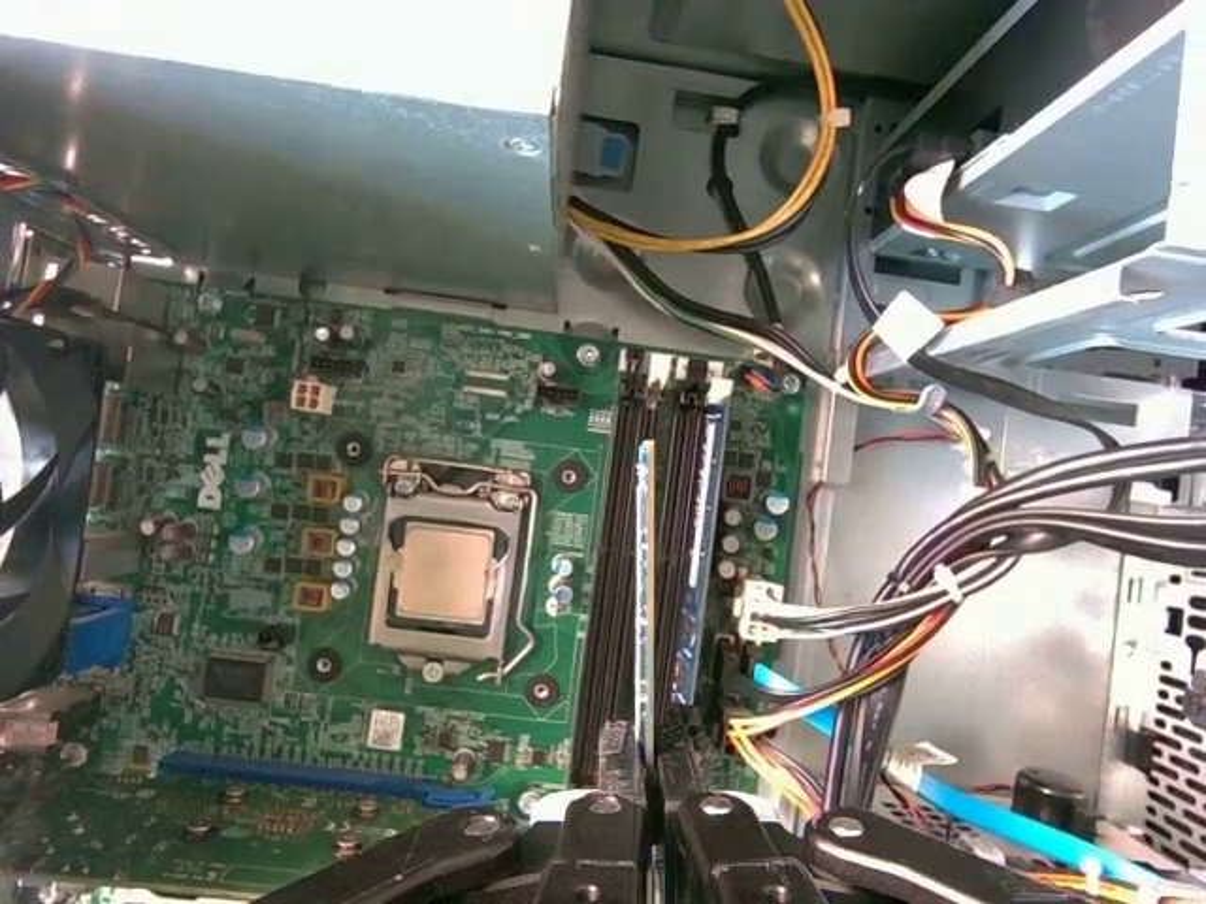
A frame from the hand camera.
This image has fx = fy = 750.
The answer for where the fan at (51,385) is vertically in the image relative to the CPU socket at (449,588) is up.
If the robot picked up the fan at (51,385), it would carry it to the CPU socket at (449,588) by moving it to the right in the frame.
